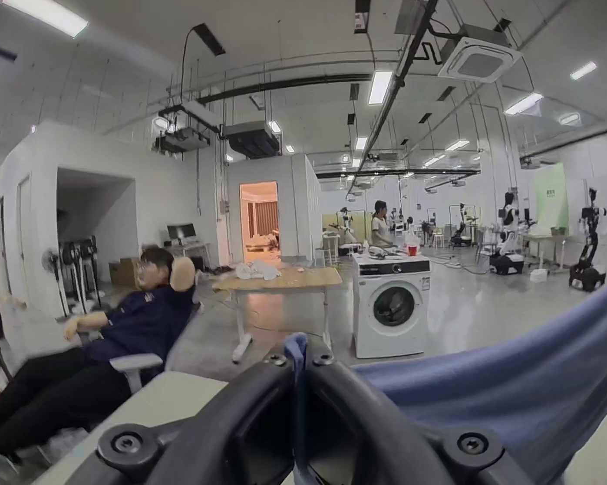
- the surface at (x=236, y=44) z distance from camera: 13.9 feet.
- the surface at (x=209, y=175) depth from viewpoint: 20.5 feet.
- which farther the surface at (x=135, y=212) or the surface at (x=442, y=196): The surface at (x=442, y=196).
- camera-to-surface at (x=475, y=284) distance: 11.6 feet.
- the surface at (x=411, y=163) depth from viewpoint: 27.1 feet.
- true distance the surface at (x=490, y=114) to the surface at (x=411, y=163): 11.6 feet.
